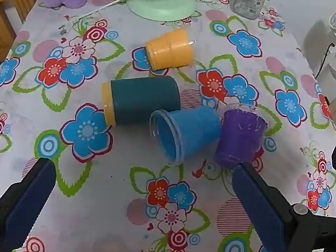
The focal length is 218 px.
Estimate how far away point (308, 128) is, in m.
0.328
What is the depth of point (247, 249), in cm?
22.6
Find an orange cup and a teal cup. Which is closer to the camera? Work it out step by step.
Orange cup: pixel (169, 53), depth ≈ 35.4 cm
Teal cup: pixel (142, 99), depth ≈ 30.1 cm
Comparison: 30.1 < 35.4
Closer: teal cup
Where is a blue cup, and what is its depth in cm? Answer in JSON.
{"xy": [187, 134], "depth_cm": 26.0}
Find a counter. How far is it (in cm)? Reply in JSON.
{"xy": [105, 205], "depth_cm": 26.8}
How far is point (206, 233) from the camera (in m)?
0.245
